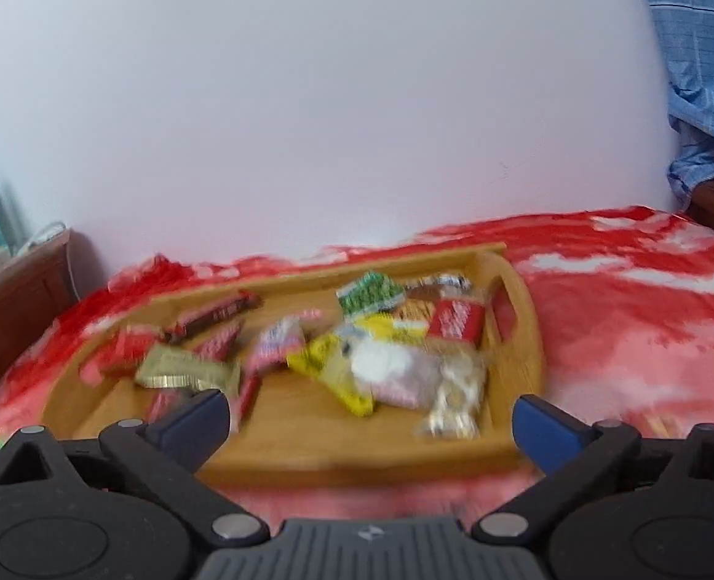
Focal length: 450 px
**depth from camera for the point at [483, 392]
(Unit: mm) Just the number.**
251

**which is deeper the point at [432, 125] or the point at [510, 282]**
point at [432, 125]

**What distance is the point at [53, 21] from the camera at, in mm? Just the number.**
543

